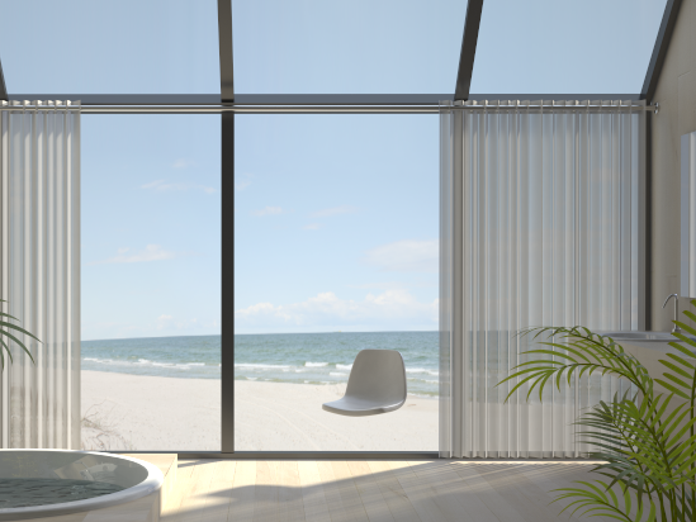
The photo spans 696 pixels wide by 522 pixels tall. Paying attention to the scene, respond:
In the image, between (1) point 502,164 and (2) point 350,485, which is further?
(1) point 502,164

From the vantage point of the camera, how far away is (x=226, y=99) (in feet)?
21.6

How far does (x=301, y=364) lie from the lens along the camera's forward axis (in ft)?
55.4

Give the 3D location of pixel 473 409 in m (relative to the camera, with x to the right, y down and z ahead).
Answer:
(0.72, 0.86, 6.57)

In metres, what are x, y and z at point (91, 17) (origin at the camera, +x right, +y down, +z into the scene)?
(-3.77, -3.59, 16.31)

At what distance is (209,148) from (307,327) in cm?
306

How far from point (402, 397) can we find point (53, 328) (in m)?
2.06

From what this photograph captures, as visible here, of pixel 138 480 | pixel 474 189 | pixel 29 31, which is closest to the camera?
pixel 138 480

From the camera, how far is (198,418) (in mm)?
16715

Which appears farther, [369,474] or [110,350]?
[110,350]

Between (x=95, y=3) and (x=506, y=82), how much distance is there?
242 inches

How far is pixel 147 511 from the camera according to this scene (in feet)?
15.2

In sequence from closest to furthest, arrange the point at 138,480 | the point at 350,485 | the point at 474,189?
the point at 138,480, the point at 350,485, the point at 474,189

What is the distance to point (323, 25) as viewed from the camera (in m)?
16.9

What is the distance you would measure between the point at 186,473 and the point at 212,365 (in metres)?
10.7

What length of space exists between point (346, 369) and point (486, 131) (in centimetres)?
1065

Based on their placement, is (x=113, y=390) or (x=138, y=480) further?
(x=113, y=390)

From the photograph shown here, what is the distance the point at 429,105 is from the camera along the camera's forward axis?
6.54 m

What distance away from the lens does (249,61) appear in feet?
55.3

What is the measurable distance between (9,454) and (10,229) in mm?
1324

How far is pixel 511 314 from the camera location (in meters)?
6.62

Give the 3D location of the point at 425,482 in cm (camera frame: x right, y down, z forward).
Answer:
(41, 117, 598)

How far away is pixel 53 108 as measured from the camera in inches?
251
